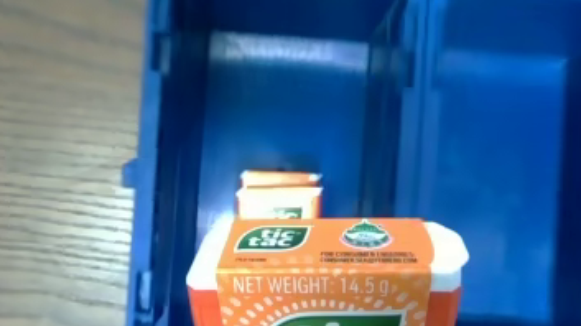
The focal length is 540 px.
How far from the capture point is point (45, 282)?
26.8 centimetres

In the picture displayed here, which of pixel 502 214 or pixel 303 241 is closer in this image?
pixel 303 241

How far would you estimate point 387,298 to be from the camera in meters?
0.069

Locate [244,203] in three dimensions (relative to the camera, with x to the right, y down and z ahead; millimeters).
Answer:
(-19, 17, 223)

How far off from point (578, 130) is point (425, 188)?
11.3 cm

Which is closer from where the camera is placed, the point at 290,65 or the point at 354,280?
the point at 354,280

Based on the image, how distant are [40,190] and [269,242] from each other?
0.232 metres

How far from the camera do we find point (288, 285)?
0.069 meters

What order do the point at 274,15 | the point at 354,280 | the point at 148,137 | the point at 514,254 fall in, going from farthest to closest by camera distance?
the point at 514,254 → the point at 274,15 → the point at 148,137 → the point at 354,280

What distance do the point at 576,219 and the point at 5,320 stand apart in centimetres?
28.3

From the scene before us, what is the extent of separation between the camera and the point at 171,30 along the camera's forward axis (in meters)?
0.196

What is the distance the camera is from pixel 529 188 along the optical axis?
0.870 ft

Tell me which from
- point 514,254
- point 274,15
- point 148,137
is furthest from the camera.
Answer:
point 514,254

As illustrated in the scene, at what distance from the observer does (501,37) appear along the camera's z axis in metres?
0.241

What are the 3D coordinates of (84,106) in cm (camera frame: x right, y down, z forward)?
(-10.3, -2.8, 27.3)

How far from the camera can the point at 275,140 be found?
26.6cm

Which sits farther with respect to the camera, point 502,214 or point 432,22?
point 502,214

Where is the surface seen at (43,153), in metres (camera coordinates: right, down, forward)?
(-0.123, -0.004, 0.272)

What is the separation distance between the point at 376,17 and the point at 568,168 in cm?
12.3

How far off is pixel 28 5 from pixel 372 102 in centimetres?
18.0

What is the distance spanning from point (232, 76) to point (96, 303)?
0.132 metres

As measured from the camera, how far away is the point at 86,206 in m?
0.270

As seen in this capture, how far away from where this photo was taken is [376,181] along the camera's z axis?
226 mm
